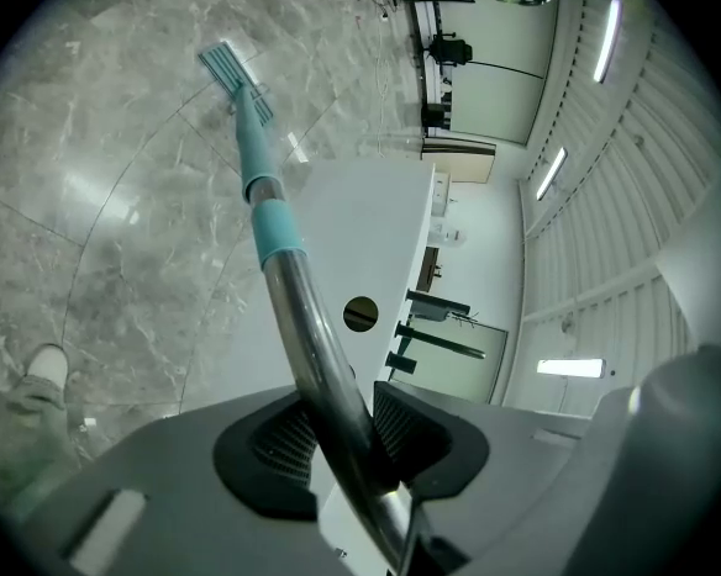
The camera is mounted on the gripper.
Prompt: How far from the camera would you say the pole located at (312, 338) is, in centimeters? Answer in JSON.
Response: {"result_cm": 9.4}

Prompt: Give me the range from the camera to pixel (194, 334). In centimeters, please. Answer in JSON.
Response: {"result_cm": 47.1}

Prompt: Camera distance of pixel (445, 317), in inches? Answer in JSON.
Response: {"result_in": 129.5}

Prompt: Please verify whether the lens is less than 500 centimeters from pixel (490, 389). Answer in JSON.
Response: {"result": true}

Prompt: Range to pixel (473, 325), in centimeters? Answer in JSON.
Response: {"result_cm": 344.8}

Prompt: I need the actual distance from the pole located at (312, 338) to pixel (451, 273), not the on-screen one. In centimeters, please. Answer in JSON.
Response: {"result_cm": 415.8}

